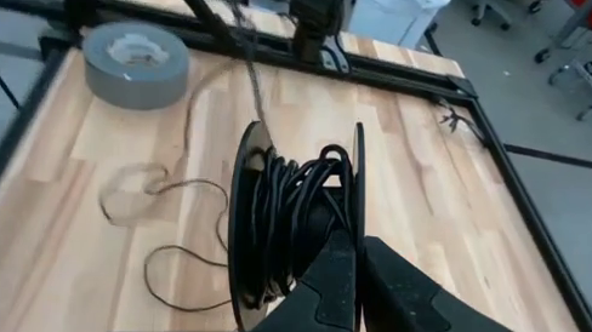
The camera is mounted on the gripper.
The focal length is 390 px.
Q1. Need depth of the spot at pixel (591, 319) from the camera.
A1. 497mm.

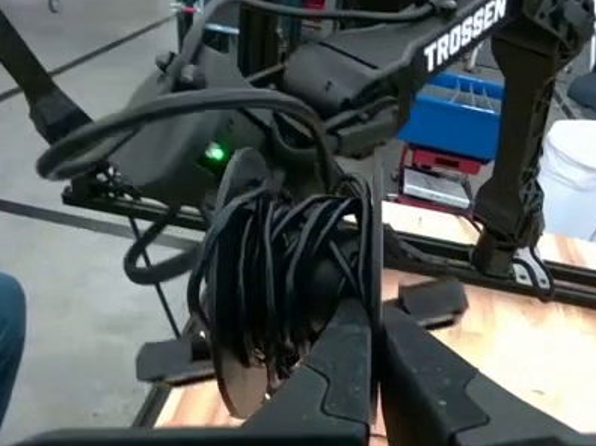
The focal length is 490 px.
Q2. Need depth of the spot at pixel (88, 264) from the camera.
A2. 1762mm.

